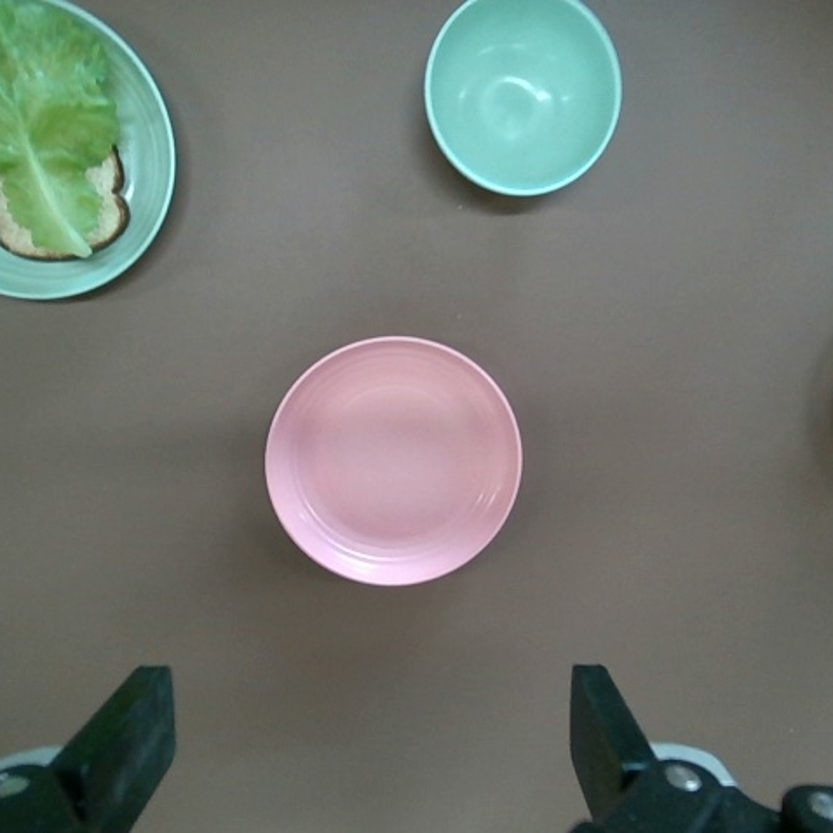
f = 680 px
Is the pink plate at [396, 460] beyond where the jaws end up after a 800 millimeters advance along their pointing direction? True or false?

false

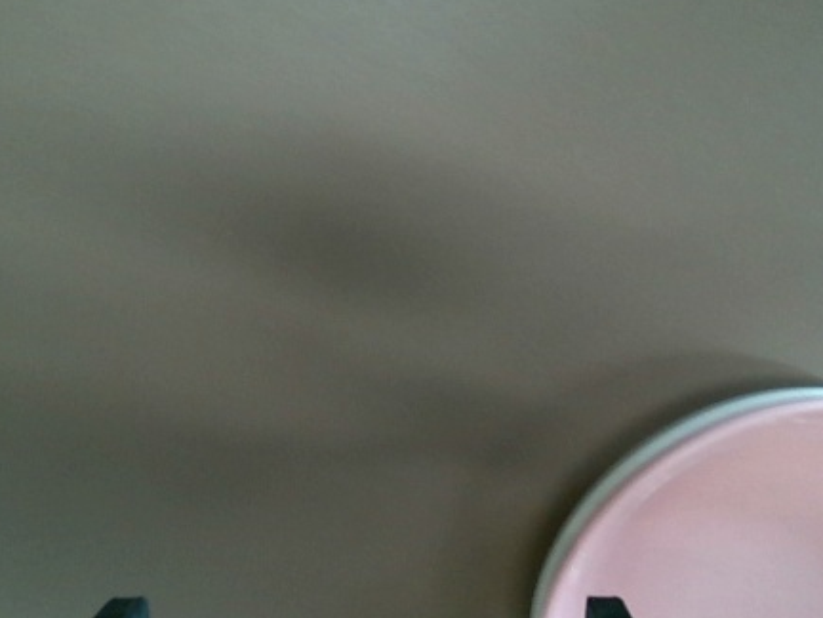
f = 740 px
Is the beige plate at [639, 466] beyond where the jaws end up after a 200 millimeters advance along their pointing direction? True or false?

false

